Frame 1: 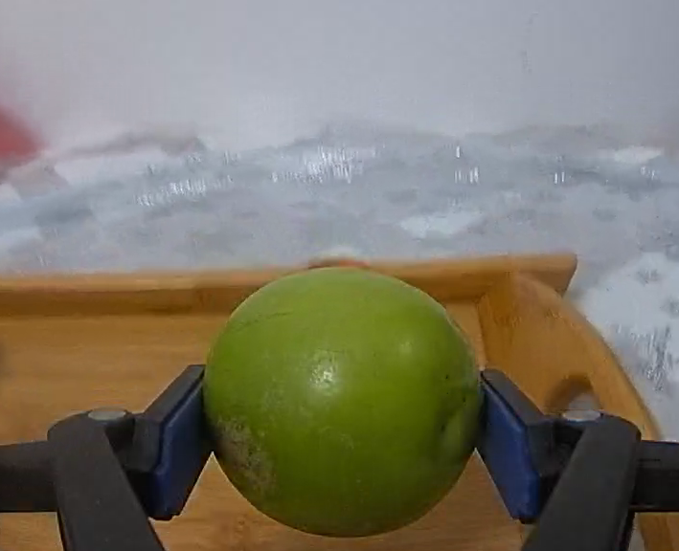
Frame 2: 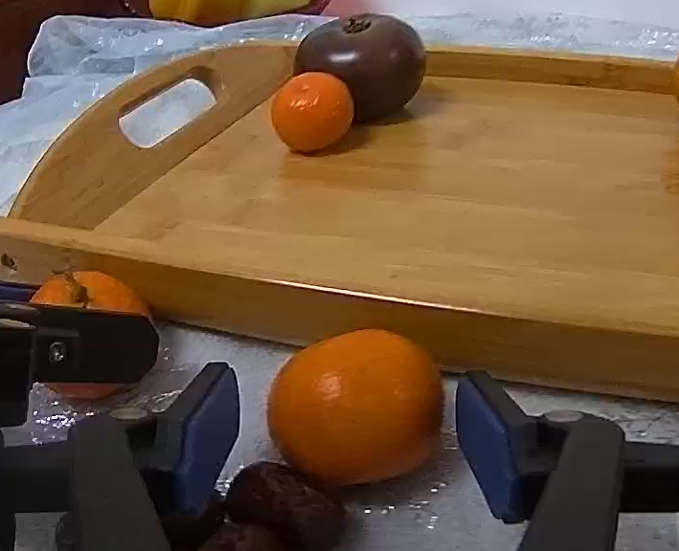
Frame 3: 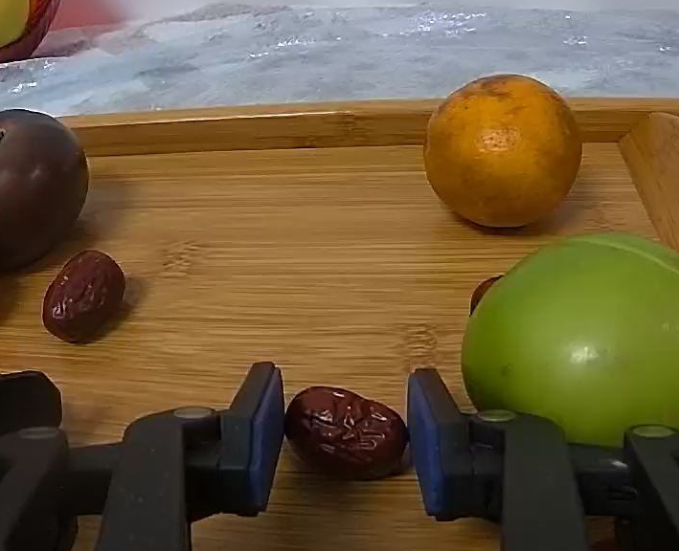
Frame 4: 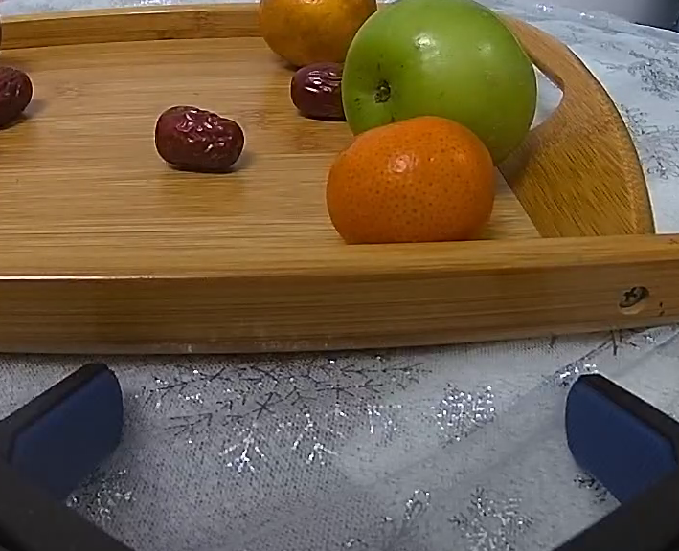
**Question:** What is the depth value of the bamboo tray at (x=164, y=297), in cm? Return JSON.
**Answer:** {"result_cm": 15}

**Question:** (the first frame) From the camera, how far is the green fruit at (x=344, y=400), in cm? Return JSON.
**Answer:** {"result_cm": 11}

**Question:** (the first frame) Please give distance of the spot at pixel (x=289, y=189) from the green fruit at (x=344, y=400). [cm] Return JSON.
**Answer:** {"result_cm": 35}

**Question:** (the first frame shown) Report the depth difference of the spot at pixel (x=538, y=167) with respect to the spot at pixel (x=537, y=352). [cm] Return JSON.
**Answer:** {"result_cm": 22}

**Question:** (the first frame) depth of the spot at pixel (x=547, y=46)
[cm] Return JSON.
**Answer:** {"result_cm": 58}

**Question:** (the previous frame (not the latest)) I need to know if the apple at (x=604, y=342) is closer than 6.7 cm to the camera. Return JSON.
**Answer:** {"result": false}

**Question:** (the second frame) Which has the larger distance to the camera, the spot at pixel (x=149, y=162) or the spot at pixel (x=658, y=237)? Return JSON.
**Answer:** {"result": "spot at pixel (x=149, y=162)"}

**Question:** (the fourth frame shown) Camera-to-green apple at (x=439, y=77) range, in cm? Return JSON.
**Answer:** {"result_cm": 19}

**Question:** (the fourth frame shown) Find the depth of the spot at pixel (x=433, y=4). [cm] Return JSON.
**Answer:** {"result_cm": 20}

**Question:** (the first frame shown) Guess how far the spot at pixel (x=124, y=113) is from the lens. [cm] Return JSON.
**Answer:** {"result_cm": 63}

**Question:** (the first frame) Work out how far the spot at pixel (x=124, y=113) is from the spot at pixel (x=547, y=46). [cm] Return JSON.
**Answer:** {"result_cm": 39}

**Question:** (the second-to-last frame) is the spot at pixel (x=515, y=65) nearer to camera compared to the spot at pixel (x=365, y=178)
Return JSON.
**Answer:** {"result": false}

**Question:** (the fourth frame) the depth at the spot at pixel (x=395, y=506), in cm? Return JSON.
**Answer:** {"result_cm": 13}

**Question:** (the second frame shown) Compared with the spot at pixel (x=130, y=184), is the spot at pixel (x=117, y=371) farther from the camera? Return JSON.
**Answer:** {"result": false}

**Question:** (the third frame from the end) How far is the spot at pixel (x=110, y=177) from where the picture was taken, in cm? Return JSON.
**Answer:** {"result_cm": 28}

